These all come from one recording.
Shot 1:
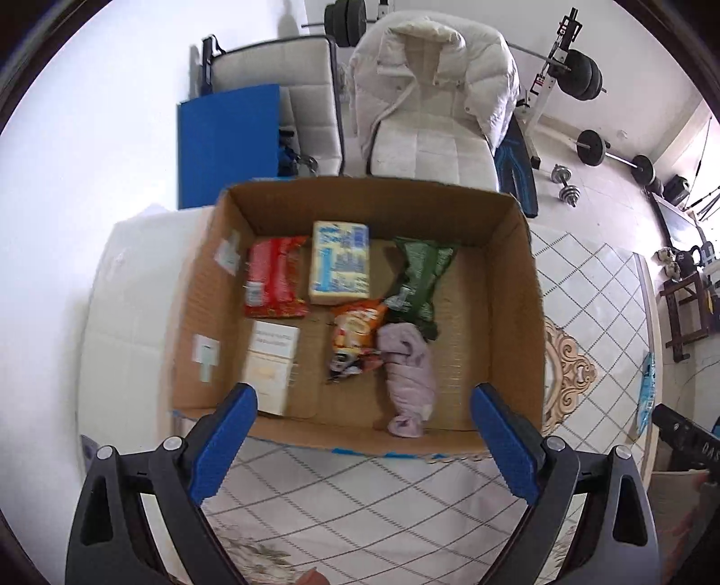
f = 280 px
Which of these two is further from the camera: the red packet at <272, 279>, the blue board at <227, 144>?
the blue board
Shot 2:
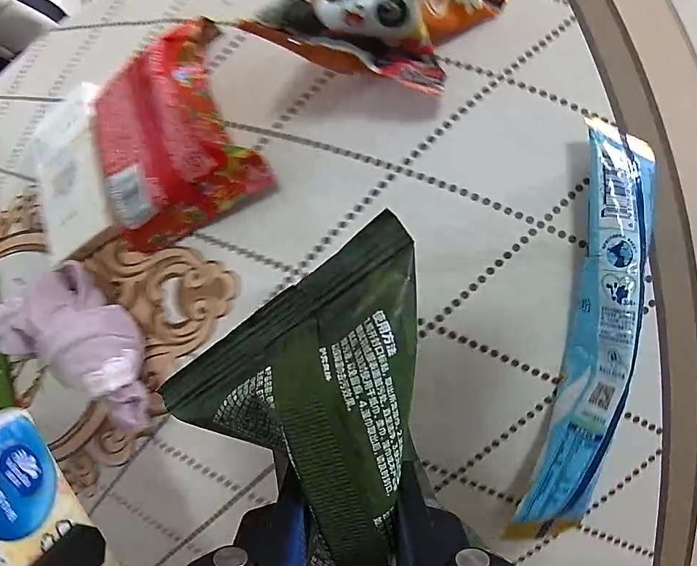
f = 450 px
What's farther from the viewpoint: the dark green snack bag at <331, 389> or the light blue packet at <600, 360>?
the light blue packet
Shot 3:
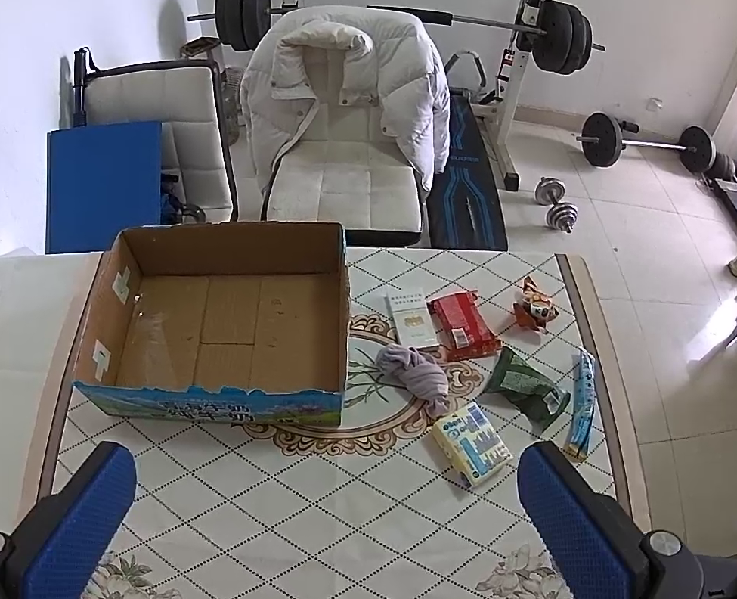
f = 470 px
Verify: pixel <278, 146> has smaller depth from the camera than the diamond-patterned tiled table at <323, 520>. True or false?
false
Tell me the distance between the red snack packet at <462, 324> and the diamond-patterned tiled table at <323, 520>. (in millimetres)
329 millimetres
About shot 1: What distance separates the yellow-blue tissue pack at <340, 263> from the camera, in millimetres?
297 millimetres
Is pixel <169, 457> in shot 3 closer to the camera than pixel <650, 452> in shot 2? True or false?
false
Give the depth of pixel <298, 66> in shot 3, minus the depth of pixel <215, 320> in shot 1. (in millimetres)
885 millimetres
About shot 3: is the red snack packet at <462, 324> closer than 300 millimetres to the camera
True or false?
false
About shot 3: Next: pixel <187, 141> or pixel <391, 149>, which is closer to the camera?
pixel <187, 141>
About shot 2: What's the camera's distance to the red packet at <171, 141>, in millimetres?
205 millimetres
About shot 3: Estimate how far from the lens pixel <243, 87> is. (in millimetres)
1255 millimetres
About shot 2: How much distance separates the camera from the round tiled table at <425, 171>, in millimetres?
178 millimetres
